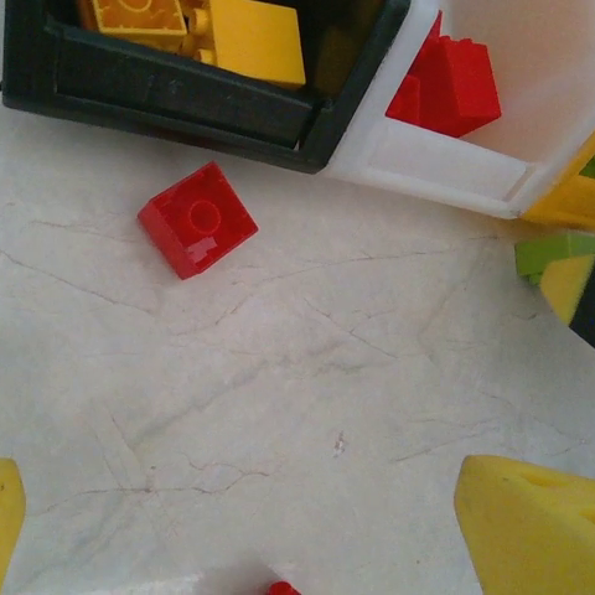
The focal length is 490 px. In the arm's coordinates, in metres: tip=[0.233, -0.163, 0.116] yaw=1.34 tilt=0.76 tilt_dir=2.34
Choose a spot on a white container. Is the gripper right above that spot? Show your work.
White container: at (465, 160)
Spot straight below the gripper: (115, 434)
Offset right in the image ~ 0.141 m
Offset up in the image ~ 0.115 m
Image right, in the arm's axes = (cos(yaw), sin(yaw)) = (cos(1.34), sin(1.34)) = (0.229, 0.973)
Image up, in the arm's axes = (-sin(yaw), cos(yaw)) = (-0.973, 0.229)
Move = offset right * image right + offset up * image up = 0.141 * (0.229, 0.973) + 0.115 * (-0.973, 0.229) = (-0.080, 0.164) m
Target = tip + move = (0.233, -0.163) + (-0.080, 0.164) = (0.153, 0.001) m
Distance to move = sqrt((-0.080)**2 + 0.164**2) = 0.182 m
Lined up (within 0.02 m)? 0.182 >= 0.02, so no
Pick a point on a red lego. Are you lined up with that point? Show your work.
Red lego: at (200, 220)
Spot straight below the gripper: (115, 434)
Offset right in the image ~ 0.024 m
Offset up in the image ~ 0.078 m
Image right, in the arm's axes = (cos(yaw), sin(yaw)) = (cos(1.34), sin(1.34)) = (0.229, 0.973)
Image up, in the arm's axes = (-sin(yaw), cos(yaw)) = (-0.973, 0.229)
Move = offset right * image right + offset up * image up = 0.024 * (0.229, 0.973) + 0.078 * (-0.973, 0.229) = (-0.070, 0.041) m
Target = tip + move = (0.233, -0.163) + (-0.070, 0.041) = (0.163, -0.122) m
Distance to move = sqrt((-0.070)**2 + 0.041**2) = 0.081 m
Lined up (within 0.02 m)? 0.081 >= 0.02, so no
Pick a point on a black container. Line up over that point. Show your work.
Black container: at (180, 94)
Spot straight below the gripper: (115, 434)
Offset right in the image ~ 0.008 m
Offset up in the image ~ 0.114 m
Image right, in the arm's axes = (cos(yaw), sin(yaw)) = (cos(1.34), sin(1.34)) = (0.229, 0.973)
Image up, in the arm's axes = (-sin(yaw), cos(yaw)) = (-0.973, 0.229)
Move = offset right * image right + offset up * image up = 0.008 * (0.229, 0.973) + 0.114 * (-0.973, 0.229) = (-0.109, 0.034) m
Target = tip + move = (0.233, -0.163) + (-0.109, 0.034) = (0.124, -0.129) m
Distance to move = sqrt((-0.109)**2 + 0.034**2) = 0.114 m
Lined up before moving (within 0.02 m)? 0.114 >= 0.02, so no
